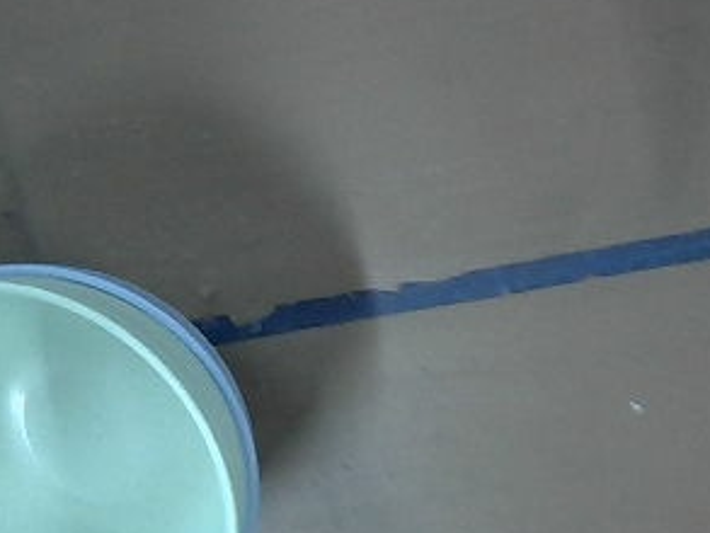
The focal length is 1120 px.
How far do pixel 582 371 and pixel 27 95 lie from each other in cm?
20.5

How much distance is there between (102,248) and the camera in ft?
1.239

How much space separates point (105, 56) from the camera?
363 millimetres

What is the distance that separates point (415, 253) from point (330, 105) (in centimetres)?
5.6

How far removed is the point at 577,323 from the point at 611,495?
0.061 m

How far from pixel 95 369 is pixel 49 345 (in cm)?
1.7

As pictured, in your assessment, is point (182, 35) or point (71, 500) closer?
point (182, 35)

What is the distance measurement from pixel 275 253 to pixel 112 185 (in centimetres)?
5.9

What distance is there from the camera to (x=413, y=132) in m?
0.359

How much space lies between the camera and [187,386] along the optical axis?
31.8cm

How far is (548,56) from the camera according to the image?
351 mm

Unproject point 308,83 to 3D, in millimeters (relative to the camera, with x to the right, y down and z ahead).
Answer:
(-15, -59, 359)

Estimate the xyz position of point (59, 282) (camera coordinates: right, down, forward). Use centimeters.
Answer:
(-8.7, 0.5, 32.8)

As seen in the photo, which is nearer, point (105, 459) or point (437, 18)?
point (437, 18)

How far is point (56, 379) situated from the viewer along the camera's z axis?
1.232 ft

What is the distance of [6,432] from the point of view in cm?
38.3

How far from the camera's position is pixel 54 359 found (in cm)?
37.2

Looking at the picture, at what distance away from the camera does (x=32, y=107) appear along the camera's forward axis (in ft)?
1.211

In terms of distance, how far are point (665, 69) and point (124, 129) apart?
0.572 feet

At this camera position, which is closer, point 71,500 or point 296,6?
point 296,6

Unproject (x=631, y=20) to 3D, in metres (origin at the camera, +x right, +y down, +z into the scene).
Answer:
(0.086, -0.076, 0.346)
